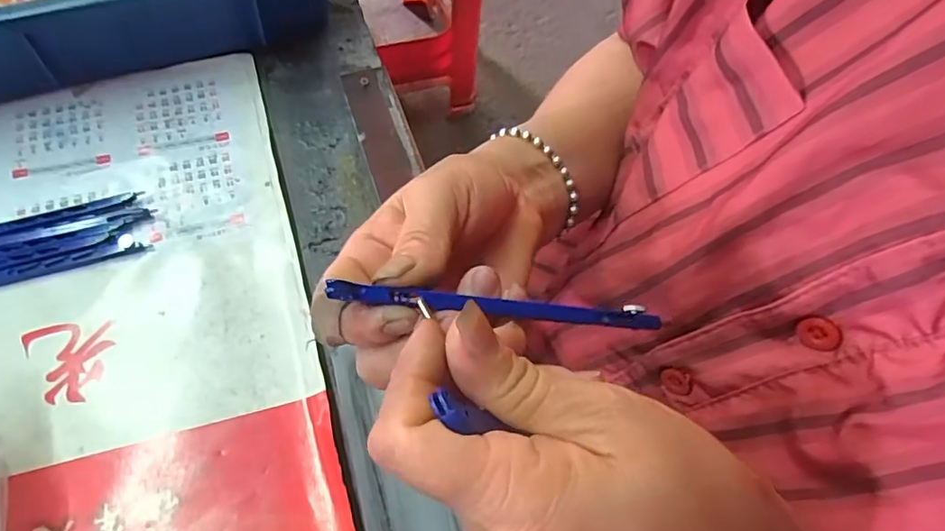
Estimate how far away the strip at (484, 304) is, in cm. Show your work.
Edges: (324, 291), (662, 321)
Real span ≈ 11.9 cm
Span in the image = √((662 − 324)² + (321 − 291)²) = 339 px
Focal length ≈ 560 px
Depth = focal length × real span / span in the image = 560 × 11.9 / 339 = 19.7 cm
